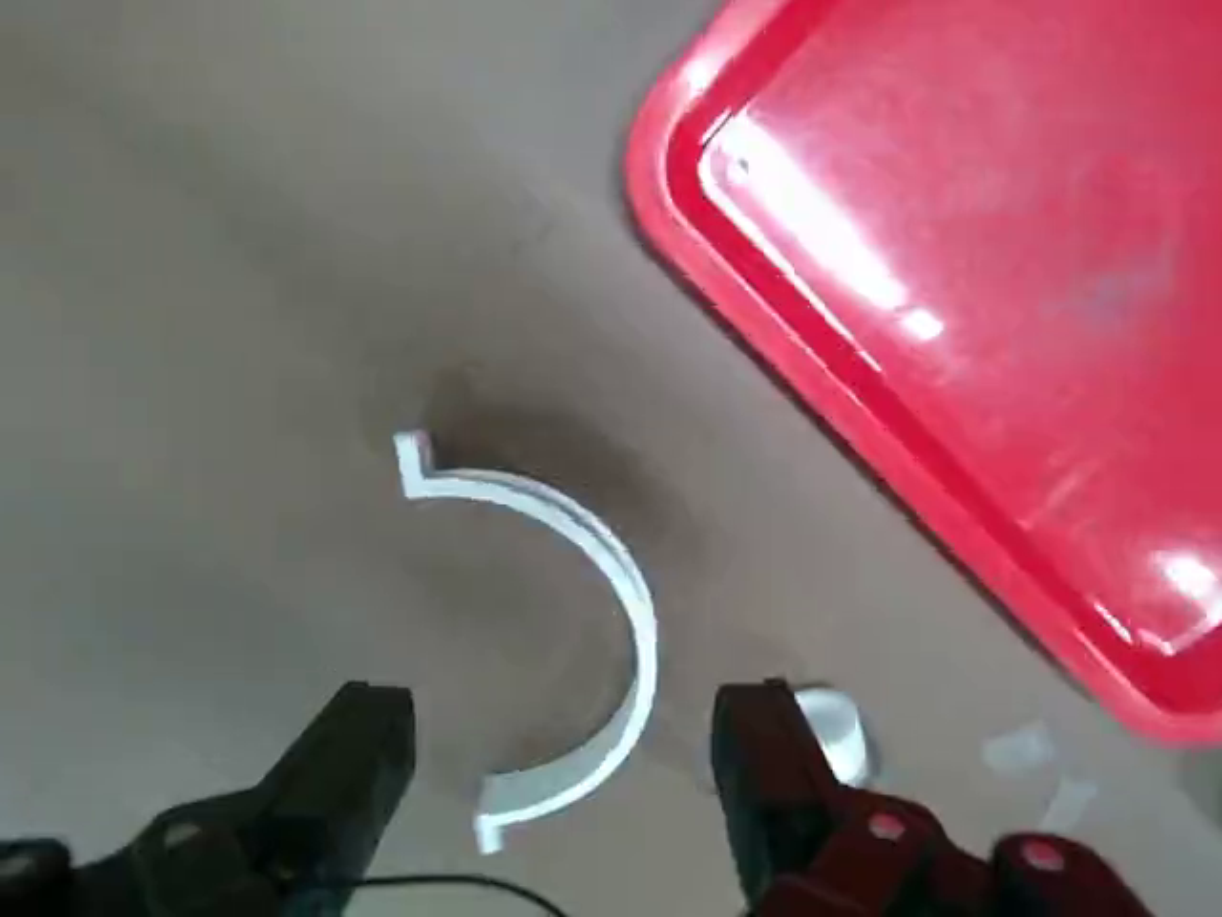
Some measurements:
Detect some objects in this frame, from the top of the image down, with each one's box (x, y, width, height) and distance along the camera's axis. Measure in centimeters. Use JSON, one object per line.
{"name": "red plastic tray", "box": [626, 0, 596, 743], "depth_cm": 26.7}
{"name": "white curved bracket", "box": [395, 430, 262, 424], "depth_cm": 33.6}

